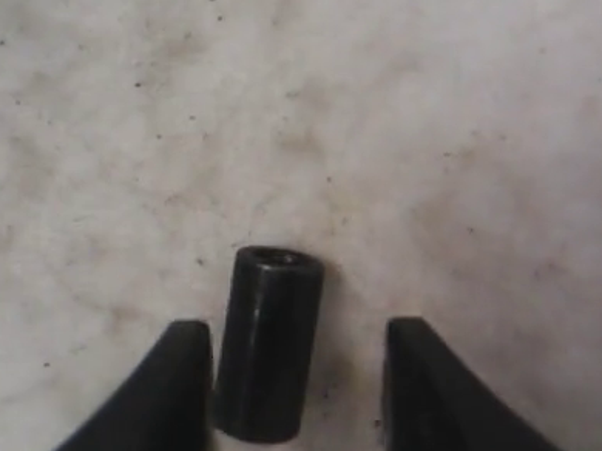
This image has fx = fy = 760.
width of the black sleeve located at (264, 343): 0.7 in
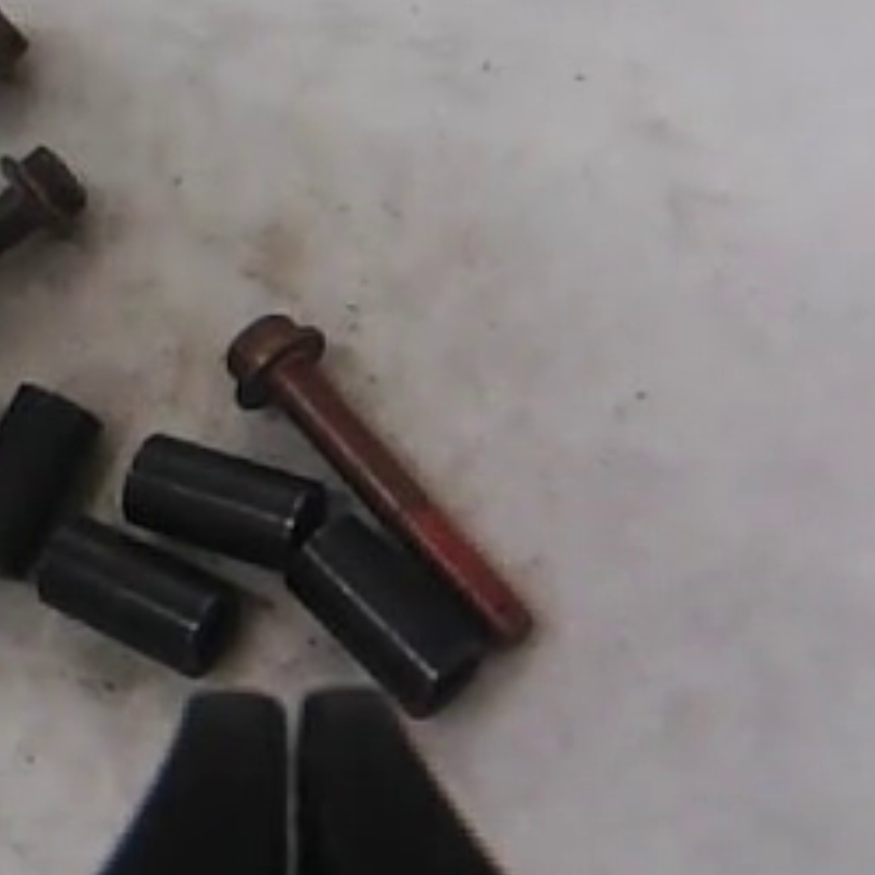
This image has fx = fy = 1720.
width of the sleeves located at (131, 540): 0.7 in
